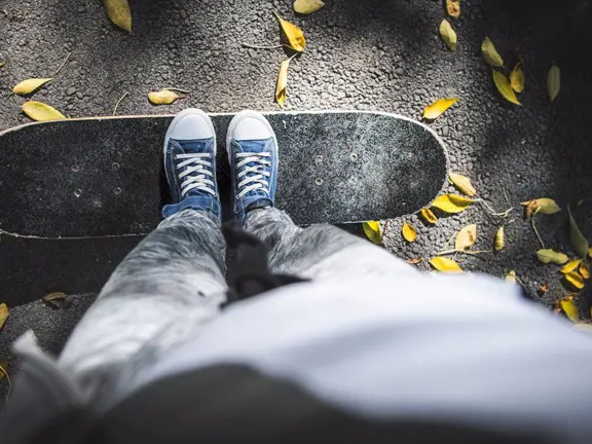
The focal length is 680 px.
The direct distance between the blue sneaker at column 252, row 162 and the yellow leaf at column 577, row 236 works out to 59.8 centimeters.
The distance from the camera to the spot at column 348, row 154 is 115.7 centimeters.
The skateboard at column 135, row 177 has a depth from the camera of 113.5 centimeters.
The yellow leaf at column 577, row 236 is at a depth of 121.0 centimeters.
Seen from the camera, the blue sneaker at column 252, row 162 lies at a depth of 113.5 centimeters.
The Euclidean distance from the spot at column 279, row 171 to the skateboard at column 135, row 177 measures 24.5 centimeters.
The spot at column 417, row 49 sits 118.0 centimeters from the camera.
